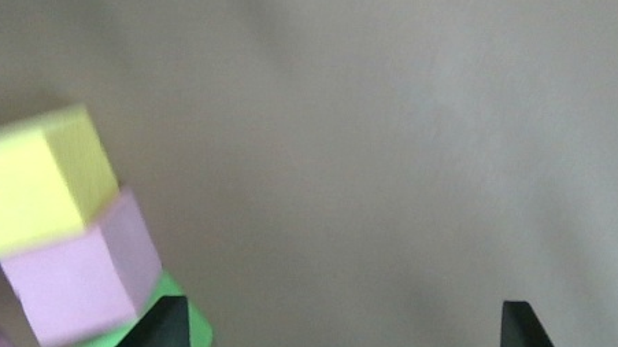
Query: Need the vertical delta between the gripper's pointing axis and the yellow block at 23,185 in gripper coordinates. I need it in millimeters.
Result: You need 19 mm up.
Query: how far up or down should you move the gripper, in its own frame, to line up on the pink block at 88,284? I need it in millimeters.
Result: Move the gripper 42 mm down.
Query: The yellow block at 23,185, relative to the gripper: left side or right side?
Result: Left, no doubt.
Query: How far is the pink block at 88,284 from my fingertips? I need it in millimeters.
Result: Estimated at 215 mm.
